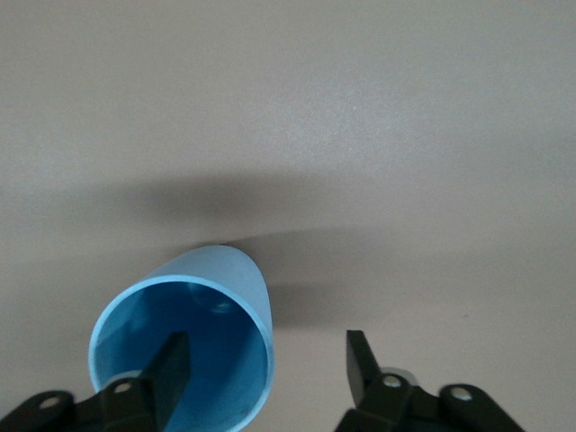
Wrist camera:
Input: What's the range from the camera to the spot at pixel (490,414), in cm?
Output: About 9.3 centimeters
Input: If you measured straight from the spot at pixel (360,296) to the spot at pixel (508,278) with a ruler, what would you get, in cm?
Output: About 10.6 centimeters
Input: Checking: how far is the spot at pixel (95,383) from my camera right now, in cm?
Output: About 13.9 centimeters
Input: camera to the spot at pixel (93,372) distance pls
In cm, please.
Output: About 13.9 centimeters
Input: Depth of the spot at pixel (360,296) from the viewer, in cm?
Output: About 24.6 centimeters
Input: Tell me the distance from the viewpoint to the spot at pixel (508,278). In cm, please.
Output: About 24.5 centimeters
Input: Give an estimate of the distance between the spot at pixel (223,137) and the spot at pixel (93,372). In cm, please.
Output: About 14.9 centimeters
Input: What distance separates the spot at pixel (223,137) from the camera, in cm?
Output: About 22.7 centimeters
